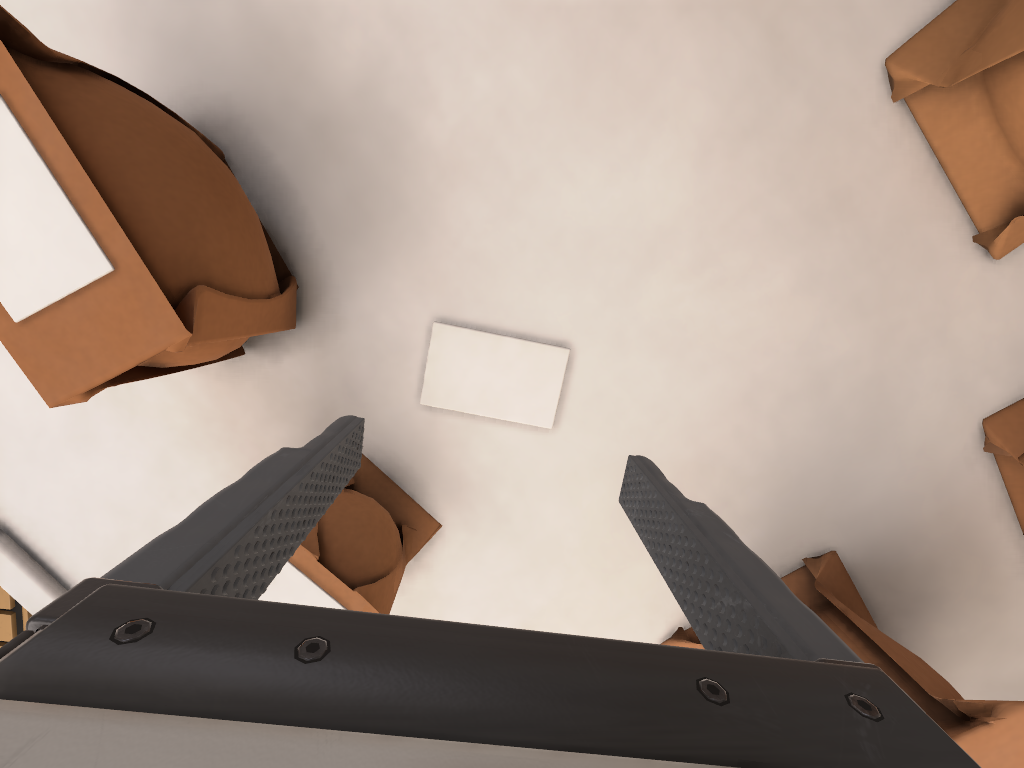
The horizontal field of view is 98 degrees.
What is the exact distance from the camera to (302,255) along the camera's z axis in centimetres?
39.7

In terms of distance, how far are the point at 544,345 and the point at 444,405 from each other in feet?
0.36

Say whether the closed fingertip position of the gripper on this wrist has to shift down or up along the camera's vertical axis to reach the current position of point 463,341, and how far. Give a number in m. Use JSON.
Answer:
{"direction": "up", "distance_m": 0.075}

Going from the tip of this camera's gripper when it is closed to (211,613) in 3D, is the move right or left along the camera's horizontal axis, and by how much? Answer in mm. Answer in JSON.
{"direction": "left", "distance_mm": 37}

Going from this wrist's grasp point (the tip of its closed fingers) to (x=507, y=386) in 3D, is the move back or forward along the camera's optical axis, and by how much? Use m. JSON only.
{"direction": "forward", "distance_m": 0.214}

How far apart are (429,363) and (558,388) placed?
12.3cm

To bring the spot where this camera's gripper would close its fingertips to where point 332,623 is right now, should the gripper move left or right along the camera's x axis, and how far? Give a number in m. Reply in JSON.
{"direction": "left", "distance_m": 0.020}

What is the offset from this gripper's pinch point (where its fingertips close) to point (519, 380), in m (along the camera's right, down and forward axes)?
(0.015, -0.039, 0.213)

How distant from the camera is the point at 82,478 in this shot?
43.3cm

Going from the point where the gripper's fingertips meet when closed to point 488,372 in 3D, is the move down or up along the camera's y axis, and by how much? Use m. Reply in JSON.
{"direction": "up", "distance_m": 0.046}

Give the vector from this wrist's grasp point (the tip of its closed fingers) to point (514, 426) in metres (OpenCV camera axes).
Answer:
(0.010, 0.006, 0.227)

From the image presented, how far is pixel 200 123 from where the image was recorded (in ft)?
1.23

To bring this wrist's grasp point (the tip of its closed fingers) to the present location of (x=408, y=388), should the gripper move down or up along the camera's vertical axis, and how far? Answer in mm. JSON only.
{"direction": "up", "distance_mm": 31}

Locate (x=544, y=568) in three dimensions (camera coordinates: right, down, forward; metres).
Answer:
(0.034, 0.193, 0.463)

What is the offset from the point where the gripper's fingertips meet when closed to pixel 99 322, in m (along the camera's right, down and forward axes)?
(-0.214, -0.068, 0.034)

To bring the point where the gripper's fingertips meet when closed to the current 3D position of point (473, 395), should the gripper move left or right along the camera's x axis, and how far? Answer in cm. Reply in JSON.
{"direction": "left", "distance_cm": 2.9}

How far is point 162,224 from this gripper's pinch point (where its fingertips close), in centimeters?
23.8

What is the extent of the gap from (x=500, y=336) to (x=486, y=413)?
0.07m

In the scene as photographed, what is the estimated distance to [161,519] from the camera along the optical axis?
443mm

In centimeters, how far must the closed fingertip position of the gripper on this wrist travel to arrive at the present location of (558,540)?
28.8
